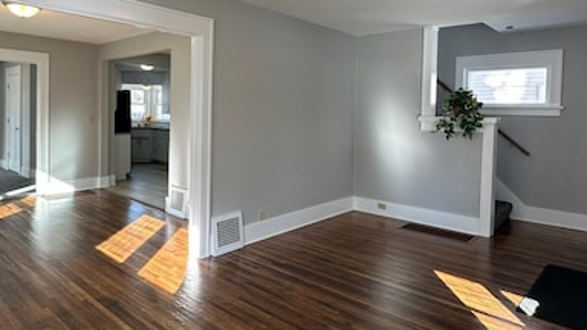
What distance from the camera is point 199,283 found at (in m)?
3.36

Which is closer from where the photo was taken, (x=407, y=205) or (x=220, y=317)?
(x=220, y=317)

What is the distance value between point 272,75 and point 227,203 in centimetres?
146

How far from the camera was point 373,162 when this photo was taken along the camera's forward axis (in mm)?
5767

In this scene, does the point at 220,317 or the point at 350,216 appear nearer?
the point at 220,317

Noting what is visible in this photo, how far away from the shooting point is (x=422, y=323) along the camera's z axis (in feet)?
9.58

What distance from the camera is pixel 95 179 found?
6854 mm

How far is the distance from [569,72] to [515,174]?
1.41 metres

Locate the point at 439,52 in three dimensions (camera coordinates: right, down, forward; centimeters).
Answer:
(209, -164, 606)

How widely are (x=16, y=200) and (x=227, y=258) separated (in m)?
3.83

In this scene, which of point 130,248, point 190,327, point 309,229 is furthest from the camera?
point 309,229

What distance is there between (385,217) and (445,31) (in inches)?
110

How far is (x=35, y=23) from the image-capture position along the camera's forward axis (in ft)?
16.7

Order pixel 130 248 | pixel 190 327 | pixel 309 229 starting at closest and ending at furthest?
1. pixel 190 327
2. pixel 130 248
3. pixel 309 229

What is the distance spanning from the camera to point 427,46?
16.7 feet

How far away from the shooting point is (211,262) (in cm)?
382

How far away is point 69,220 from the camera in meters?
4.85

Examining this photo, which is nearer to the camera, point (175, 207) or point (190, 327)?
point (190, 327)

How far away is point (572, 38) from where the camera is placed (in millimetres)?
5139

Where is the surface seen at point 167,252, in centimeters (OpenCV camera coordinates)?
(-122, 82, 399)

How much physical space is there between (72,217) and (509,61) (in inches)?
233

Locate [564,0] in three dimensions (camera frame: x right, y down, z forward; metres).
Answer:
(2.45, -1.51, 3.85)

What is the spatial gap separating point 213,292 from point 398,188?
316 centimetres
